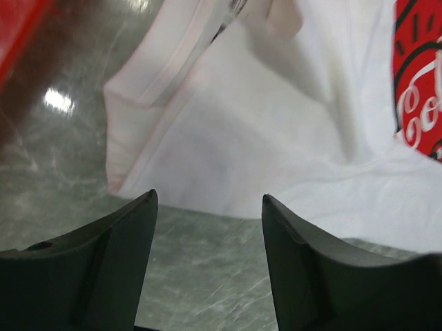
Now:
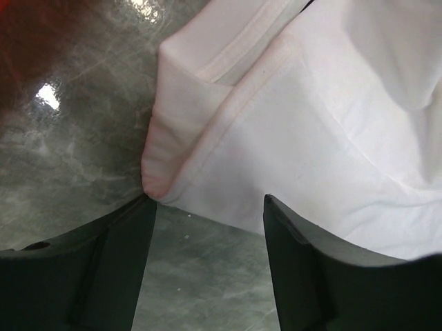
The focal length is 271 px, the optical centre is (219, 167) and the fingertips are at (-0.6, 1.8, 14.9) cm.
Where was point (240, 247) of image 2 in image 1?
[198, 223]
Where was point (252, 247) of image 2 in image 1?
[209, 223]
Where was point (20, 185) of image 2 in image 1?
[22, 193]
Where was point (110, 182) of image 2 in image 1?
[86, 184]
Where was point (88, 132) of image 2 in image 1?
[64, 152]
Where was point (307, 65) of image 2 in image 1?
[220, 83]
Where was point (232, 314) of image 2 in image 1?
[203, 276]
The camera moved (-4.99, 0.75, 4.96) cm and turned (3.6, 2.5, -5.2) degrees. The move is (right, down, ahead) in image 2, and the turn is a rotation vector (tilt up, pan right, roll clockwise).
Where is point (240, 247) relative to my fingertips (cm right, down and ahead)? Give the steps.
Match in image 1: (198, 223)
Lens distortion: small
Corrected for the turn = (198, 223) rotated by (-3.6, -2.5, 5.2) degrees = (180, 239)
Disparity in x = 180 - 240 = -60 px
Pixels from centre = 180 - 219 = -39 px
Depth = (focal length · move right - pixels from centre · move ahead) / disparity = (271 · (-4.99) - (-39) · 4.96) / (-60) = (-1352.29 - (-193.44)) / (-60) = -1158.85 / (-60) = 19.3 cm
Right of the camera = (x - centre x) · depth / focal length = (240 - 219) · 19.3 / 271 = 1.5 cm
Down from the camera = (y - centre y) · depth / focal length = (247 - 167) · 19.3 / 271 = 5.7 cm
From the fingertips = (right, down, depth) - fingertips = (1.5, 5.7, 19.3) - (-0.6, 1.8, 14.9) = (2.1, 3.9, 4.4) cm
Would the fingertips close on that exact spot? no
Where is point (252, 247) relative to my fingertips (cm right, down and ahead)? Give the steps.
Match in image 1: (209, 223)
Lens distortion: small
Corrected for the turn = (209, 223) rotated by (-3.6, -2.5, 5.2) degrees = (191, 239)
Disparity in x = 191 - 252 = -61 px
Pixels from centre = 191 - 219 = -28 px
Depth = (focal length · move right - pixels from centre · move ahead) / disparity = (271 · (-4.99) - (-28) · 4.96) / (-61) = (-1352.29 - (-138.88)) / (-61) = -1213.41 / (-61) = 19.9 cm
Right of the camera = (x - centre x) · depth / focal length = (252 - 219) · 19.9 / 271 = 2.4 cm
Down from the camera = (y - centre y) · depth / focal length = (247 - 167) · 19.9 / 271 = 5.9 cm
From the fingertips = (right, down, depth) - fingertips = (2.4, 5.9, 19.9) - (-0.6, 1.8, 14.9) = (3.0, 4.1, 5.0) cm
Would the fingertips close on that exact spot? no
